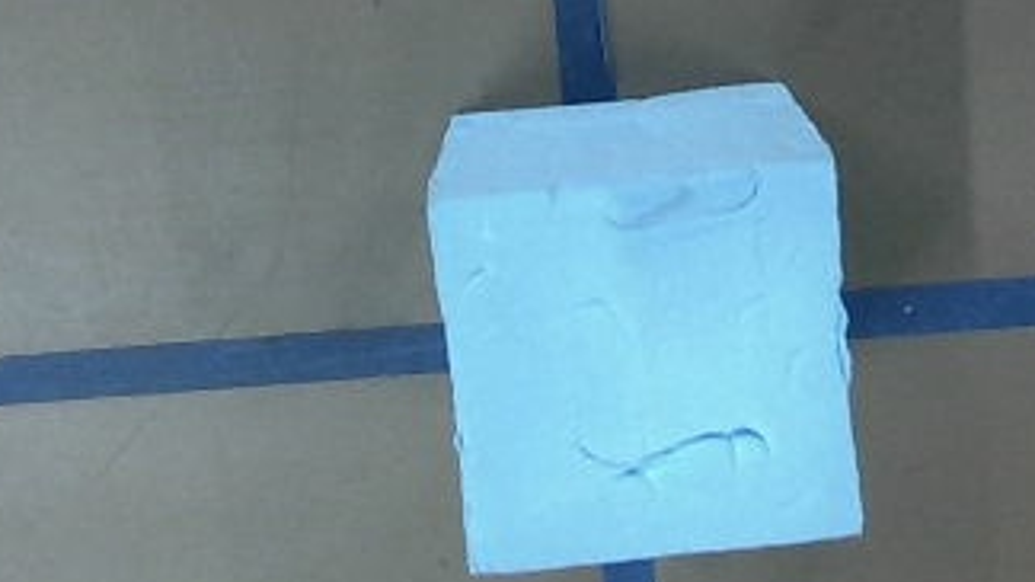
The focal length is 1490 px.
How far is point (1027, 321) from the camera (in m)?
0.276
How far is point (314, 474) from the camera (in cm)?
28.5
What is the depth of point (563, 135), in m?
0.239
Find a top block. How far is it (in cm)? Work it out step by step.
Pixel: (634, 254)
Edge pixels: (448, 348), (842, 306)
Apparent size = sqrt((842 - 448)^2 + (348 - 306)^2) = 396 px
Actual size: about 5.7 cm
Depth = focal length * actual size / apparent size = 1490 * 5.7 / 396 = 21.4 cm
